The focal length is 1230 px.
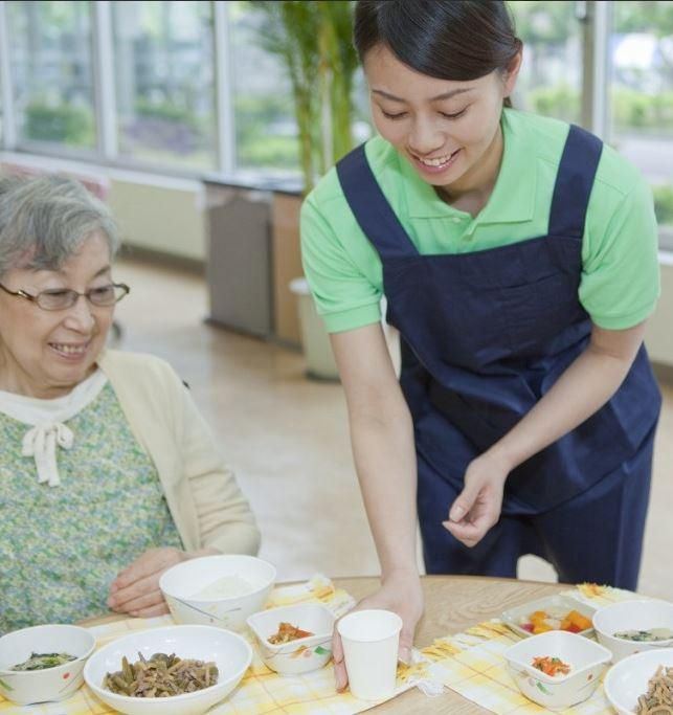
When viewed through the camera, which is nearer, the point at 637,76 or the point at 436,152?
the point at 436,152

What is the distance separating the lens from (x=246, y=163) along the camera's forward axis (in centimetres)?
745

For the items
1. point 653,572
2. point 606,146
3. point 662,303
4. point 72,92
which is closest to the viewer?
point 606,146

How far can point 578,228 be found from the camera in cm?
168

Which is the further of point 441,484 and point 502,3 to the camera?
point 441,484

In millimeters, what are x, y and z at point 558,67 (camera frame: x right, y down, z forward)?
(983, -1285, 5434)

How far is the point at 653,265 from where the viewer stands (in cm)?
170

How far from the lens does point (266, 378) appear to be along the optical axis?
5.38 metres

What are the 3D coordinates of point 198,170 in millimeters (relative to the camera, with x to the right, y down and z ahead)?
(-879, -1193, 7805)

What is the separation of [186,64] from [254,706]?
6712mm

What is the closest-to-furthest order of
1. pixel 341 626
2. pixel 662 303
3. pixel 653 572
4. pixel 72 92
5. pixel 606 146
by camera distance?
pixel 341 626 → pixel 606 146 → pixel 653 572 → pixel 662 303 → pixel 72 92

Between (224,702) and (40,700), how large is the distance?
22 centimetres

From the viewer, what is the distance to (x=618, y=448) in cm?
189

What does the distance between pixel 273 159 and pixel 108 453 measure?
18.0 ft

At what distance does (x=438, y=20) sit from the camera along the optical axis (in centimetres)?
146

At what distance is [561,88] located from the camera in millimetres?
5441

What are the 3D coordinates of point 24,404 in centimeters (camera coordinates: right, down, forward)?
(-49, 7, 192)

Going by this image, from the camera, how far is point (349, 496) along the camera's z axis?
3.92m

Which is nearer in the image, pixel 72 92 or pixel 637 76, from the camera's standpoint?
pixel 637 76

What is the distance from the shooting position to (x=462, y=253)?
174 centimetres

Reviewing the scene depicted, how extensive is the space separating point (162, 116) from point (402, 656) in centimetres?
697

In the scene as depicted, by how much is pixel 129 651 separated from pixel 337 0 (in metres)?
3.70

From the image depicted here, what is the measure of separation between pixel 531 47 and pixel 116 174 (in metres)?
3.76
